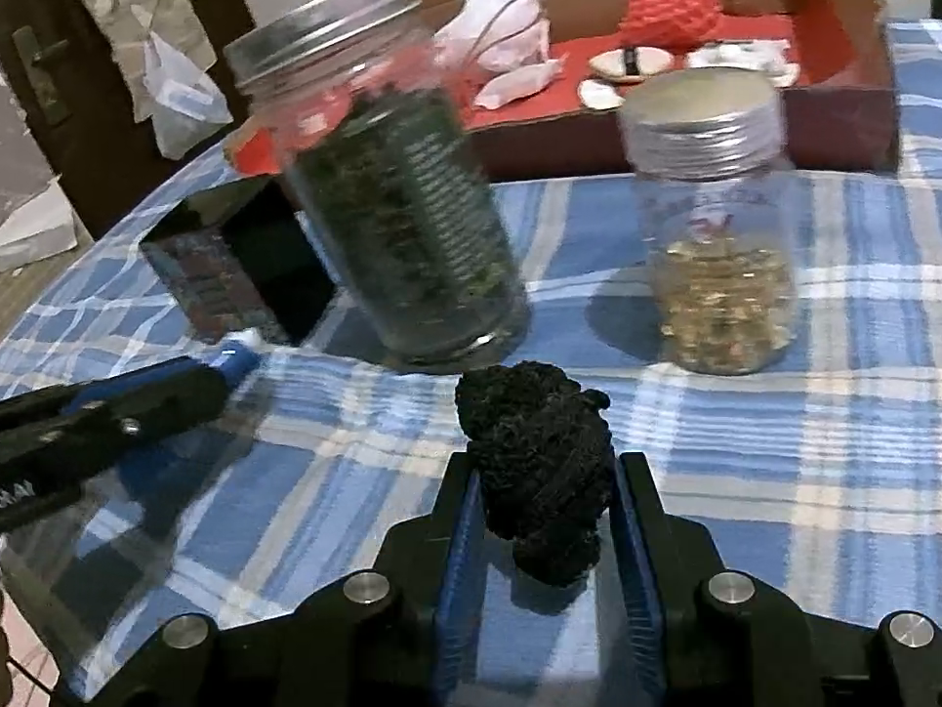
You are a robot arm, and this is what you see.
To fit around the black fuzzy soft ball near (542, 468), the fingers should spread 2.4 centimeters.
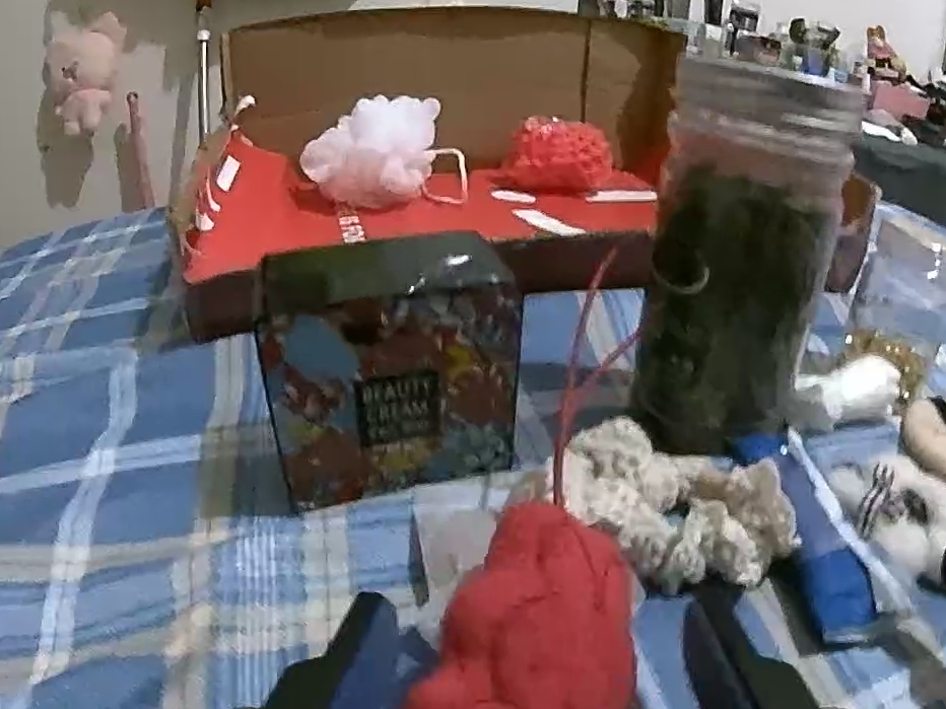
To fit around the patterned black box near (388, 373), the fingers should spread 6.8 centimeters.
